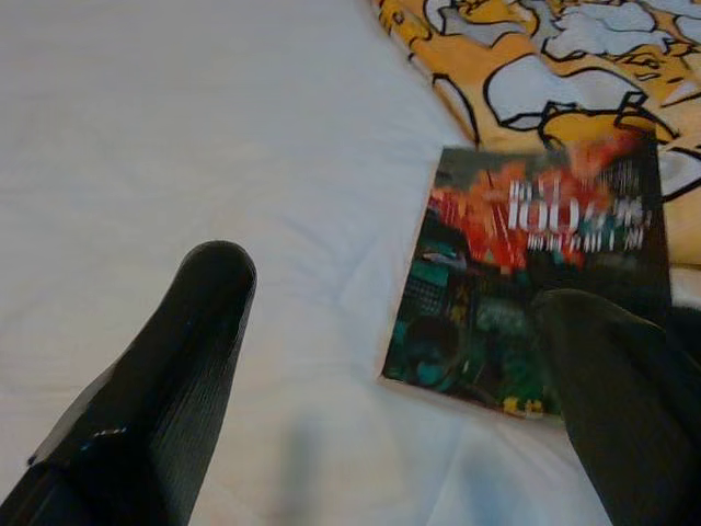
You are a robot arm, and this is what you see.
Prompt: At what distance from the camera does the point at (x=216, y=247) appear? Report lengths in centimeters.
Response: Around 9.2 cm.

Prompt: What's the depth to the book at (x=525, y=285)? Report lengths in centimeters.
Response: Around 25.7 cm.

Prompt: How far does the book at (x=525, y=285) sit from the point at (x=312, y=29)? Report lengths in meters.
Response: Around 0.401 m.

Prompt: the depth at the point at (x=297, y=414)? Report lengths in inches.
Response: Around 8.2 in.

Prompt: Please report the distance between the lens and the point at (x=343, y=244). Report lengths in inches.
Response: Around 11.1 in.

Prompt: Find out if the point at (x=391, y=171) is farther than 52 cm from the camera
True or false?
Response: False.

